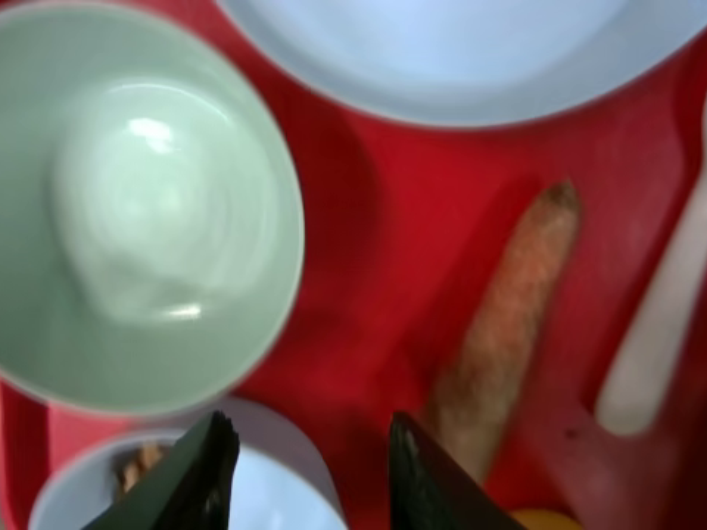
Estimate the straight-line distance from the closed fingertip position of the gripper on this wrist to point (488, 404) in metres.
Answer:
0.091

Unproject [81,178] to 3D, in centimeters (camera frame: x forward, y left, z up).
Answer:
(16.8, 10.0, 3.2)

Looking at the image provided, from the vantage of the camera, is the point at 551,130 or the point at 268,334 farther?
the point at 551,130

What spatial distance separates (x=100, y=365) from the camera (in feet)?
0.499

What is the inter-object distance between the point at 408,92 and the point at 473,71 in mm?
23

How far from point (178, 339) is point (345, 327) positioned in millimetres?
63

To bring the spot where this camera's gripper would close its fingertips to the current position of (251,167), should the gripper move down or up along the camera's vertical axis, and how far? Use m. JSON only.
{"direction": "up", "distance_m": 0.069}

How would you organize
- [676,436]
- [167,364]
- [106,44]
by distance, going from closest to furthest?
[106,44], [167,364], [676,436]

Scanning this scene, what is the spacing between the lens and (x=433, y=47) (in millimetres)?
158

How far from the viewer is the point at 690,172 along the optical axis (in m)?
0.174

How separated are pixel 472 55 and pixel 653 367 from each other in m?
0.132

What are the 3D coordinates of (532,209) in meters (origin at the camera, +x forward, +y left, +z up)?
(0.165, -0.059, 0.018)

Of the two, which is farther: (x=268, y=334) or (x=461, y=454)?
(x=461, y=454)

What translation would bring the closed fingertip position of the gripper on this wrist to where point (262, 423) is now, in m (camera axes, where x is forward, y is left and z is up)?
(0.090, 0.026, -0.028)

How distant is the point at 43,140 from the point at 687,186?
226 mm

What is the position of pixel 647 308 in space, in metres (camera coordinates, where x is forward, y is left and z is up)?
(0.182, -0.106, -0.016)

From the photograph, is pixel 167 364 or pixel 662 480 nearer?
pixel 167 364

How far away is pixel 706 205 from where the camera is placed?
0.567 feet

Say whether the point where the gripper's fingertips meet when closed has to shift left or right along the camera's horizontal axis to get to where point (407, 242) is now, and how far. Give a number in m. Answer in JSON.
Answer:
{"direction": "right", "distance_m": 0.029}

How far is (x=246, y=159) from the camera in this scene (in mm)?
166

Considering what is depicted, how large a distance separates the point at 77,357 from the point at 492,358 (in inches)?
5.49

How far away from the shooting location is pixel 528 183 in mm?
173

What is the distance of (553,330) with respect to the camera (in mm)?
189

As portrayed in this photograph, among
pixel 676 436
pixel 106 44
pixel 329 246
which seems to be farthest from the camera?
pixel 676 436

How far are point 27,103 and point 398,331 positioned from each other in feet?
0.494

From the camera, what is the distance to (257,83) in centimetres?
16.2

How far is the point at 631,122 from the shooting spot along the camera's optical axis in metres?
0.169
